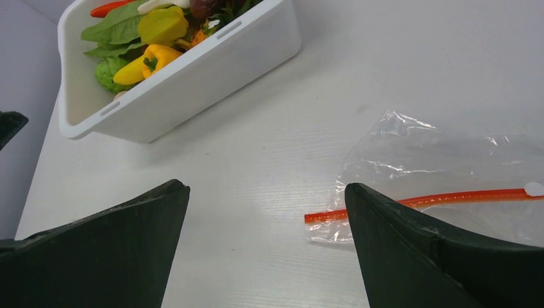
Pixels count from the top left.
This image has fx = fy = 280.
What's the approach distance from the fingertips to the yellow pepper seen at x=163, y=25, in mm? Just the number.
356
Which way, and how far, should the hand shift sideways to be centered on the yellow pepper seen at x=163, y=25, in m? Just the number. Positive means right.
-0.169
